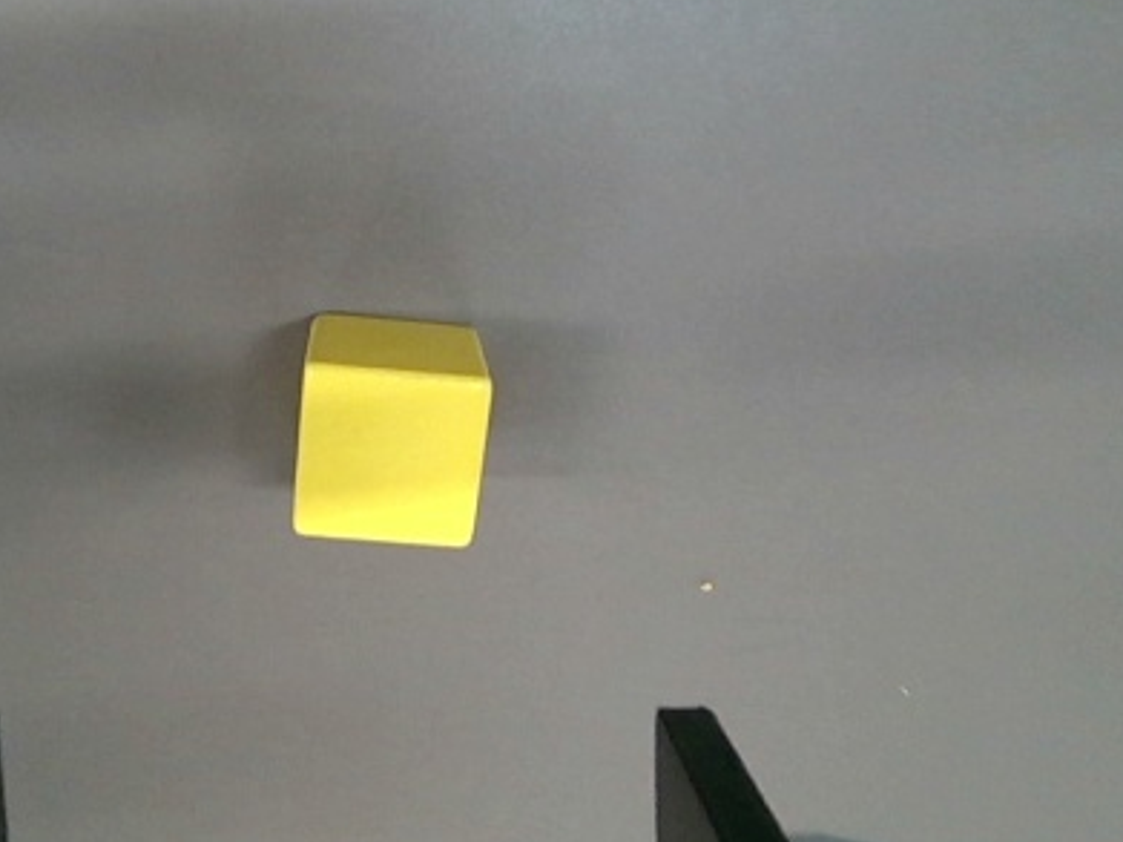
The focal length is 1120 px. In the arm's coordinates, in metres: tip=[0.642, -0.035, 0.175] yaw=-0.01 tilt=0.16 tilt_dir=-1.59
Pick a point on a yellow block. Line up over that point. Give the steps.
Yellow block: pixel (392, 392)
Spot straight below the gripper: (357, 417)
Offset right in the image ≈ 0.009 m
Offset up in the image ≈ 0.007 m
Image right, in the arm's axes = (cos(yaw), sin(yaw)) = (cos(-0.01), sin(-0.01)) = (1.000, -0.010)
Image up, in the arm's axes = (-sin(yaw), cos(yaw)) = (0.010, 1.000)
Move = offset right × image right + offset up × image up = 0.009 × (1.000, -0.010) + 0.007 × (0.010, 1.000) = (0.009, 0.007) m
Goal = tip + move = (0.642, -0.035) + (0.009, 0.007) = (0.651, -0.028) m
Length of the move = √(0.009² + 0.007²) = 0.011 m
Lined up before moving (within 0.02 m)? 0.011 < 0.02, so yes
